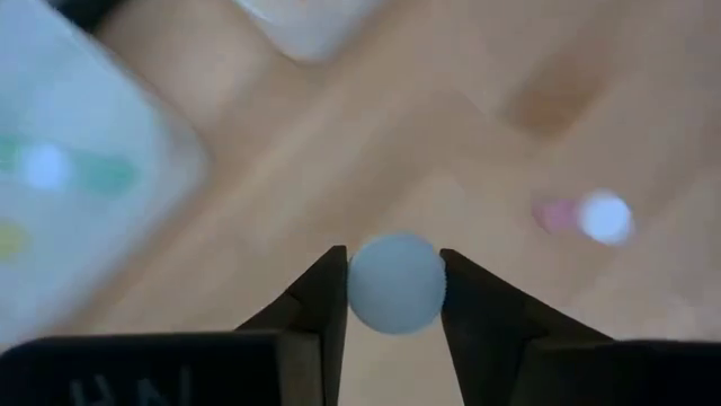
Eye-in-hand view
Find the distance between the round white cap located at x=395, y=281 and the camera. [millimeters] 94 millimeters
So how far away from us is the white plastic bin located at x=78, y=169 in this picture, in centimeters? 25.4 centimeters
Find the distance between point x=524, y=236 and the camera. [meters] 0.262 meters
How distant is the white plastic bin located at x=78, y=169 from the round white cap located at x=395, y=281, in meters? 0.268 meters
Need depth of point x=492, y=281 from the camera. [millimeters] 81 millimeters
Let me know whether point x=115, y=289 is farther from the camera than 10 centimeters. yes
